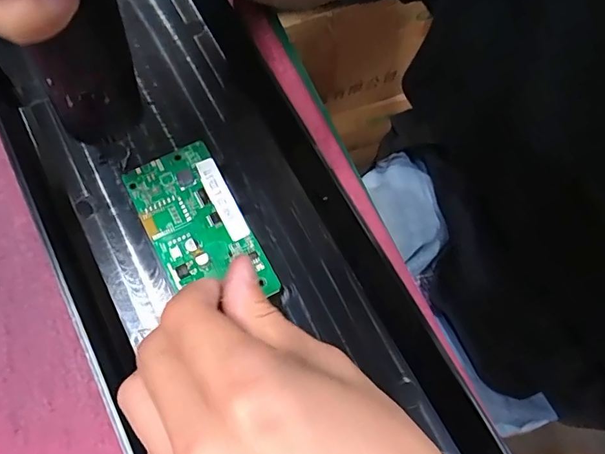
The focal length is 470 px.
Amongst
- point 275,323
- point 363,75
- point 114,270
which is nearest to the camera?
point 275,323

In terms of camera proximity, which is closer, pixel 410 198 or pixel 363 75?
pixel 410 198

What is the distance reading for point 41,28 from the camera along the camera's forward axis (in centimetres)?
13.4

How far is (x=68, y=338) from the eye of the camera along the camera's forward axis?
0.745 ft

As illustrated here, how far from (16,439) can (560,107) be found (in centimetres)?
35.5

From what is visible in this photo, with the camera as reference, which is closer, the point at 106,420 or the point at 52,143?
the point at 106,420

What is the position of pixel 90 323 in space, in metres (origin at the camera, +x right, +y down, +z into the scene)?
(-0.108, 0.049, 0.233)

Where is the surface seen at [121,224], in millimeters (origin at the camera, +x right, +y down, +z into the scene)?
(-96, -1, 242)

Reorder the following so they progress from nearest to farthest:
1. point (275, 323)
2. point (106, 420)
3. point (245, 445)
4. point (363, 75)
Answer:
point (245, 445)
point (275, 323)
point (106, 420)
point (363, 75)

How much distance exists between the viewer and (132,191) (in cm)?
24.4

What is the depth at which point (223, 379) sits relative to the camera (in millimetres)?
128

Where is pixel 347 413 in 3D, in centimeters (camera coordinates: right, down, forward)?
(1.3, 5.4, 13.5)

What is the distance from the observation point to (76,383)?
8.71 inches

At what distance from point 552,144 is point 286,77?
17.9 cm

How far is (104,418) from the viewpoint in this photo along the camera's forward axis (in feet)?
0.71

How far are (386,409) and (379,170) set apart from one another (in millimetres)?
359

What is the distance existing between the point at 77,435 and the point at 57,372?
0.03 m

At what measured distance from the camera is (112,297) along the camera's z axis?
239 millimetres

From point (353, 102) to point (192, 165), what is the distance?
0.68 metres

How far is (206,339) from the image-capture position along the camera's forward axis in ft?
0.46

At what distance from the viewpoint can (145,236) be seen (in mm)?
239

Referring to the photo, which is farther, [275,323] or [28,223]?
[28,223]

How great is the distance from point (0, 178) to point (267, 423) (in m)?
0.22
